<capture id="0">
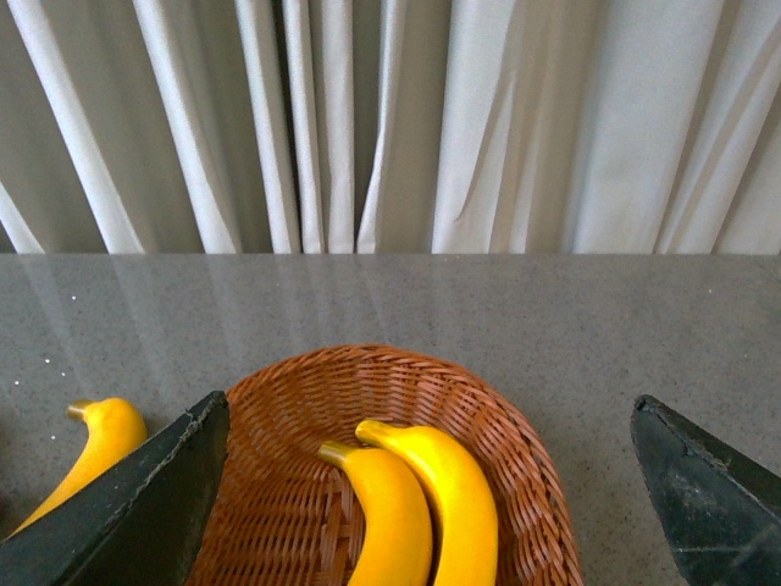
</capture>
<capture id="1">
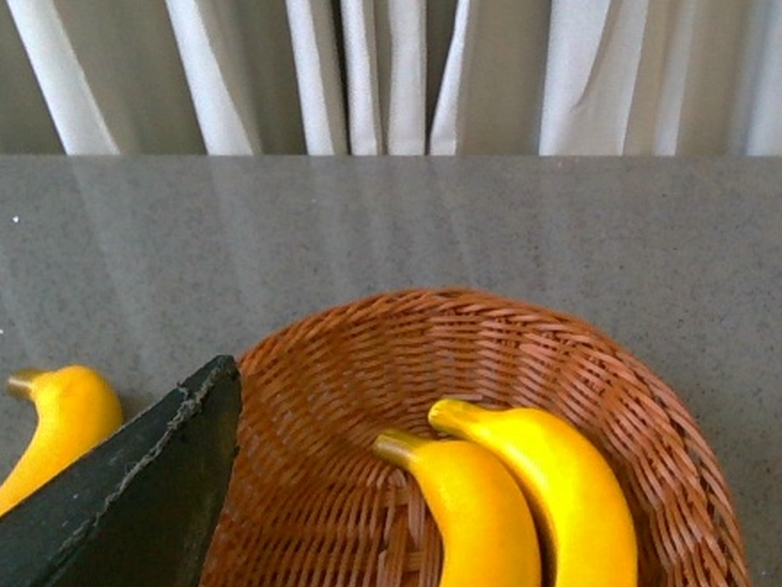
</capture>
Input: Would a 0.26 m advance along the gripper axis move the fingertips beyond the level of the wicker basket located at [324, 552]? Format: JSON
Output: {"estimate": true}
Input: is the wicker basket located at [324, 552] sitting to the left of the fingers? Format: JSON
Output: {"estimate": true}
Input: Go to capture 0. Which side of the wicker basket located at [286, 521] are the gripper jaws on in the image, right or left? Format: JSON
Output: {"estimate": "right"}
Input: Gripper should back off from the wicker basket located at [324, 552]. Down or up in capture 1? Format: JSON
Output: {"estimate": "up"}
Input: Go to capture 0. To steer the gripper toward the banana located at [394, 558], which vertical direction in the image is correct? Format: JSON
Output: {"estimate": "down"}
